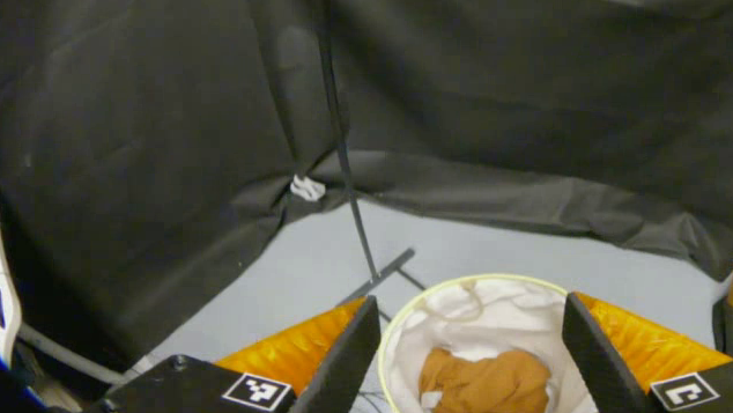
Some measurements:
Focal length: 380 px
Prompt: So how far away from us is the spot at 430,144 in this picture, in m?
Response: 0.960 m.

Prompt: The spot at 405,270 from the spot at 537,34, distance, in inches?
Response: 28.7 in.

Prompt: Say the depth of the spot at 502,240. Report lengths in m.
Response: 0.969 m.

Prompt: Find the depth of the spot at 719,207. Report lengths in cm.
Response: 66.1 cm.

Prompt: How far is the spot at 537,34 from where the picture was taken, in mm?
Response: 601 mm.

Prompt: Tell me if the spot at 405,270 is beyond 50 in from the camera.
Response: No.

